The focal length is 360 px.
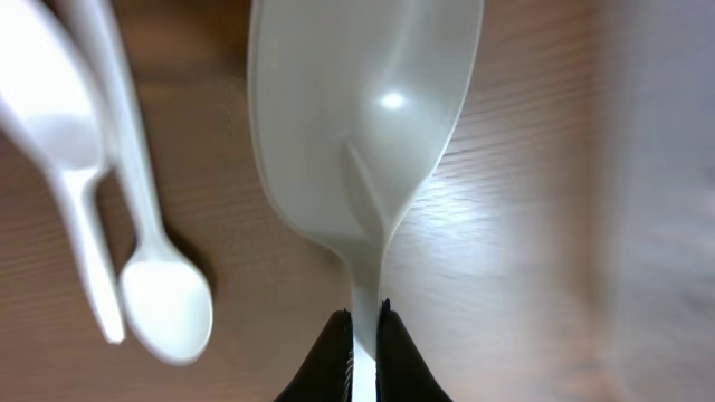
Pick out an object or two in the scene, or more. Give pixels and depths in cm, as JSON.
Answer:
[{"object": "held white spoon", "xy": [363, 124], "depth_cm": 11.8}]

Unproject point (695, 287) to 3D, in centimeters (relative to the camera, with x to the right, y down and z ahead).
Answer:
(15.5, 4.0, 16.6)

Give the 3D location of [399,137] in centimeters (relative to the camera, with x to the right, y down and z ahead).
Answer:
(1.3, -2.1, 12.1)

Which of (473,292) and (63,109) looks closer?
(63,109)

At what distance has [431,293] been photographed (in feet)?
0.548

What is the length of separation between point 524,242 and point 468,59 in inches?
3.20

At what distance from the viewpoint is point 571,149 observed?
125 millimetres

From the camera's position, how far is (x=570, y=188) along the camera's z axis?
134 millimetres

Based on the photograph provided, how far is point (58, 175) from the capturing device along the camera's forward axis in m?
0.128

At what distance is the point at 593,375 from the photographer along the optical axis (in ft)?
0.687

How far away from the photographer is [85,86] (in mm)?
107

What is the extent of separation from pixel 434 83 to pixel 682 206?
11.2 centimetres

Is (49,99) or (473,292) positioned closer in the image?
(49,99)

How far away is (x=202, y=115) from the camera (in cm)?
11.7

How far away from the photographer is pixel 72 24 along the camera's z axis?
101 mm

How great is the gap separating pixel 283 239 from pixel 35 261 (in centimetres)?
11.0

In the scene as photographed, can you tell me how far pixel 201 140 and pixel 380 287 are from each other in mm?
95
